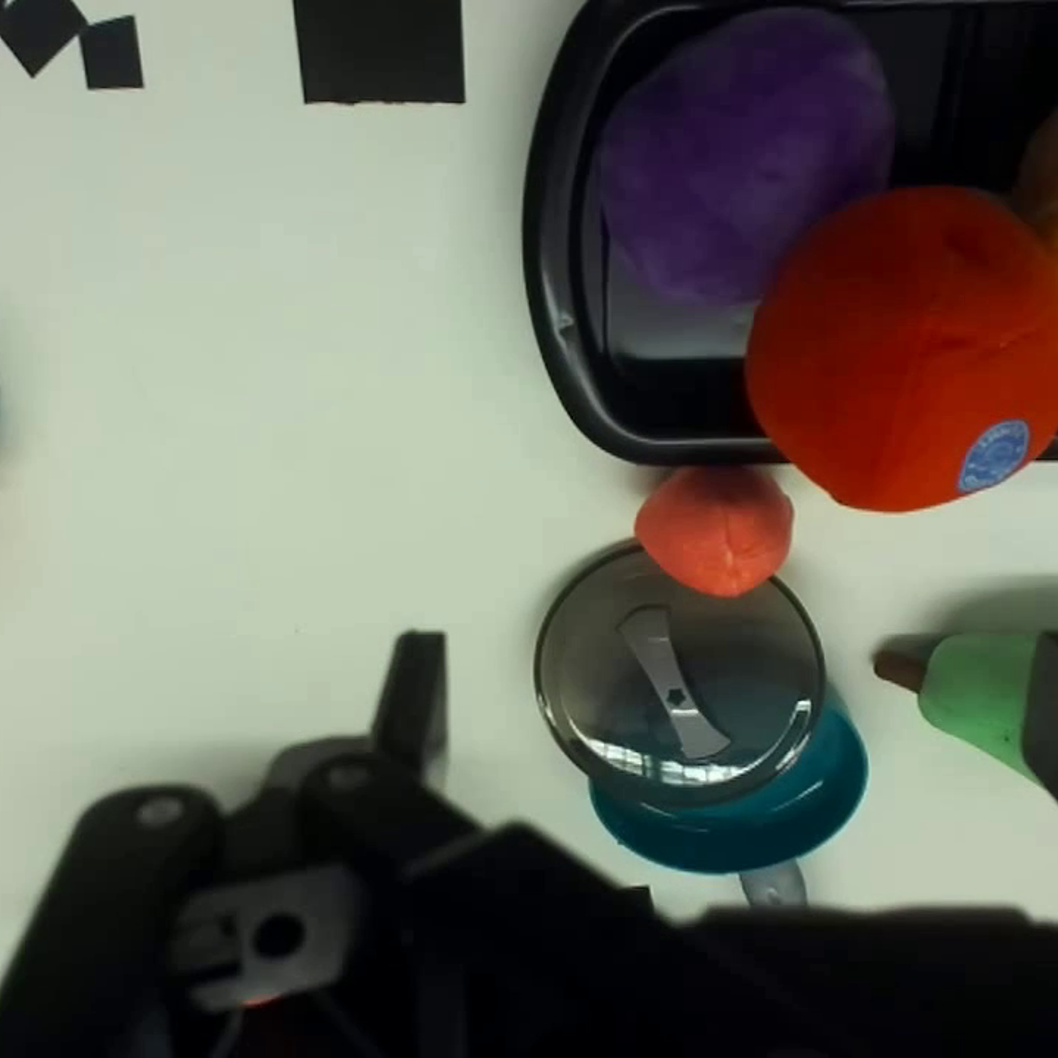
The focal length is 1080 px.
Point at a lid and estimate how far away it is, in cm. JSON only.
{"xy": [678, 673], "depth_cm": 40.1}
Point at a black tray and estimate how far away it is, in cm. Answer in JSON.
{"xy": [992, 56], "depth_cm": 31.1}
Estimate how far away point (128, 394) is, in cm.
38.9
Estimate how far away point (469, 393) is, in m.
0.383
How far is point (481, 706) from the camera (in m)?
0.463
